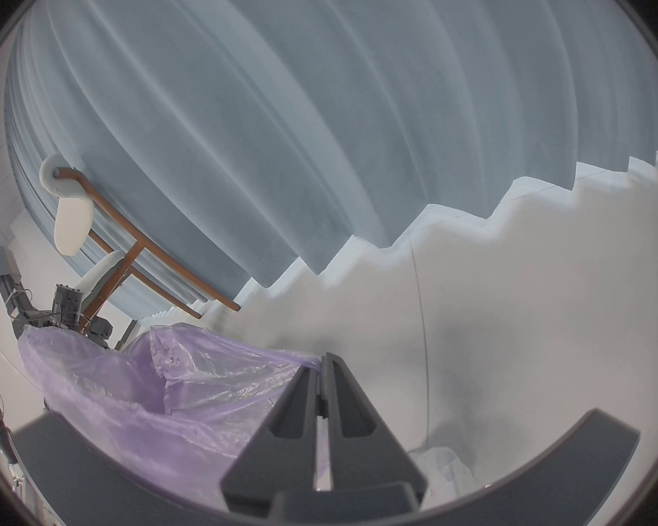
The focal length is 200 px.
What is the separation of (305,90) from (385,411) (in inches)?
17.28

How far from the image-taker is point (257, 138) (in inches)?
12.09

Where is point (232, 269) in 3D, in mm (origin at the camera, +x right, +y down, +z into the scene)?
(-322, 21, 616)

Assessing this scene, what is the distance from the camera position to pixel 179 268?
49.9 centimetres

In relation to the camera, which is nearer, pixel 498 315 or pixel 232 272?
pixel 498 315

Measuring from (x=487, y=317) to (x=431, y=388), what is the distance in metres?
0.117

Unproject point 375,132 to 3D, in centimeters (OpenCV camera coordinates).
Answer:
(7.7, -21.5, 28.5)

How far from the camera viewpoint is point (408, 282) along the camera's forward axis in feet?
1.084

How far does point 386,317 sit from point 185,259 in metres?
0.587

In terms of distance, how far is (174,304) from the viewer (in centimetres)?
72.5

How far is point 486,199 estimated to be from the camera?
0.877 feet

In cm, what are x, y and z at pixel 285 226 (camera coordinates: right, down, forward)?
(-8.9, -7.3, 38.8)

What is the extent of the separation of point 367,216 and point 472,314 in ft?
0.756

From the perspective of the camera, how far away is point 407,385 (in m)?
0.222

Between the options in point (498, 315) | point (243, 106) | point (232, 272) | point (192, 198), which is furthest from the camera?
point (232, 272)

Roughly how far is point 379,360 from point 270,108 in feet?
1.510

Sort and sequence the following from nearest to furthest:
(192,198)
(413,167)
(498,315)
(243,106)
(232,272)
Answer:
(498,315)
(243,106)
(413,167)
(192,198)
(232,272)

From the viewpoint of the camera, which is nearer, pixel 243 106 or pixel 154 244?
pixel 243 106

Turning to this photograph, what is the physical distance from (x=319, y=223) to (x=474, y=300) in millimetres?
324

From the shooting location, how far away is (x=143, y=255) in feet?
2.061

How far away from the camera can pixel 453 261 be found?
298mm

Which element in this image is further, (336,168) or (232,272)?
(232,272)

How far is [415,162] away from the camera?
340 mm
